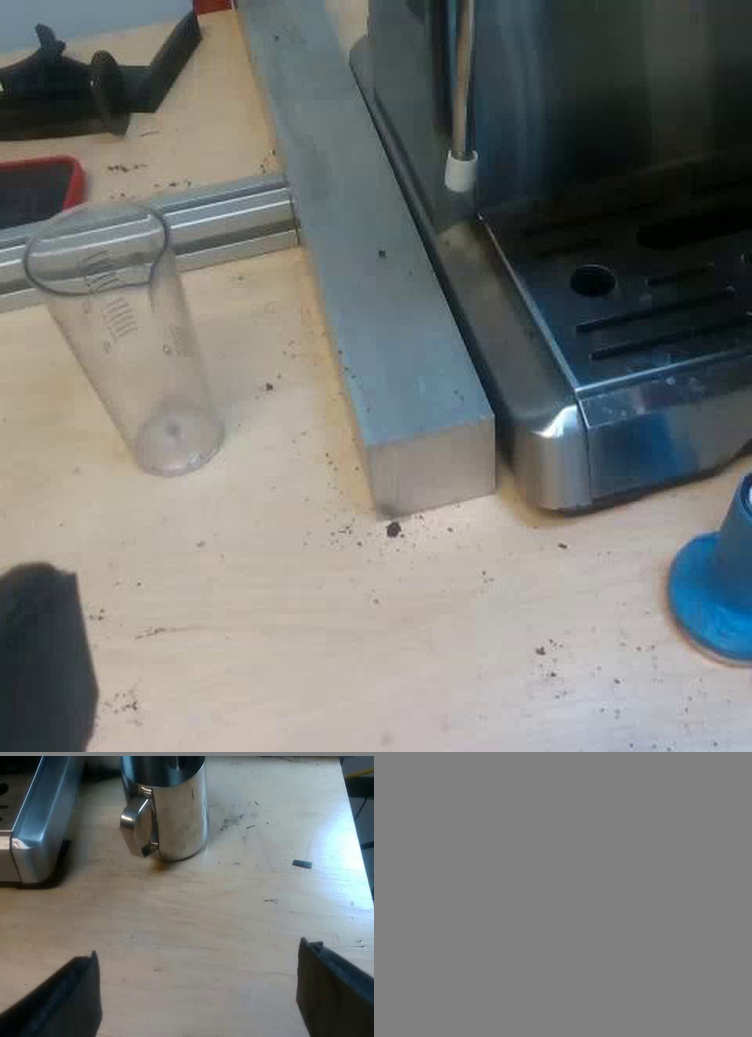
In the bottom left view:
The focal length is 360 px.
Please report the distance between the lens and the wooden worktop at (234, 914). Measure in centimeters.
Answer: 31.2
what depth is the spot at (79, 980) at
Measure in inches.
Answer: 3.5
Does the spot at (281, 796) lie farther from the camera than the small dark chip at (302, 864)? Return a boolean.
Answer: true
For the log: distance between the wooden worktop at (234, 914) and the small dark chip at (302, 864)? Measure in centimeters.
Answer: 8.8
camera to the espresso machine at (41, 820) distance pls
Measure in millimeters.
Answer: 315
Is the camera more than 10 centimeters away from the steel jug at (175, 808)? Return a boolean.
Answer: true
